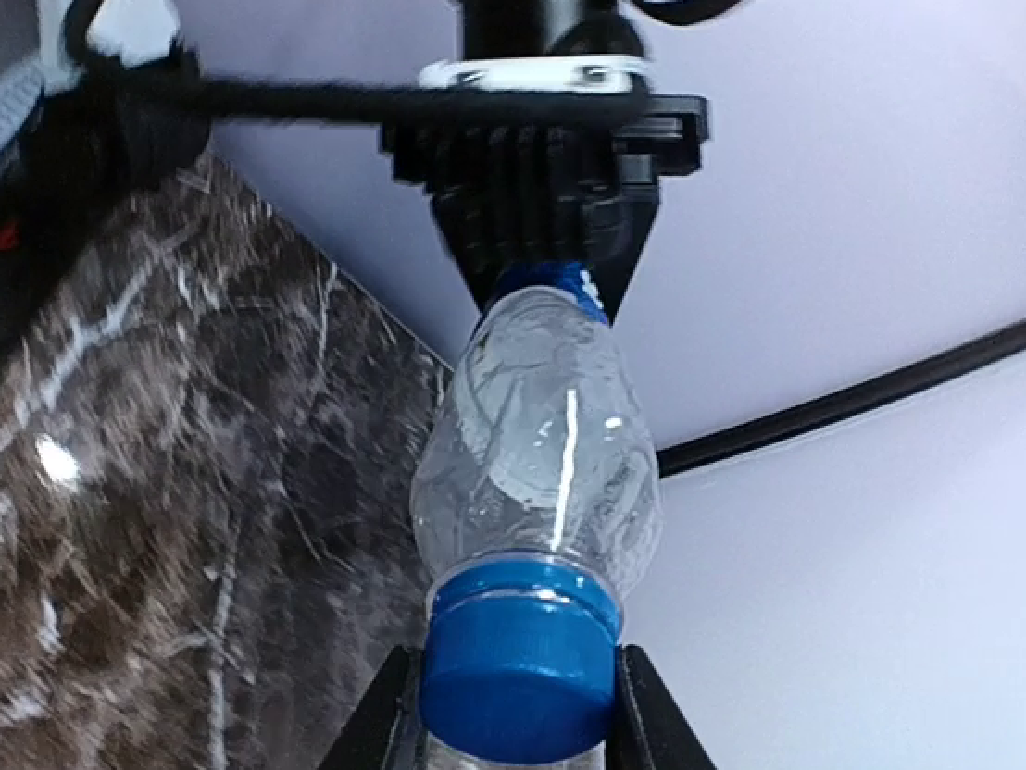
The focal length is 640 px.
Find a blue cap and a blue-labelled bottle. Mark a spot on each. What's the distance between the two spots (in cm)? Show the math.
Blue cap: at (519, 674), depth ≈ 7.8 cm
Blue-labelled bottle: at (536, 500), depth ≈ 10.3 cm
Difference in the image plane ≈ 1.9 cm
Depth difference = 10.3 - 7.8 = 2.5 cm
Total distance = √(difference in the image plane² + depth difference²) = √(1.9² + 2.5²) = 3.1 cm
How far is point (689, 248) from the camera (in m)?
0.599
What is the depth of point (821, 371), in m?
0.736
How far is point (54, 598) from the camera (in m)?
0.261
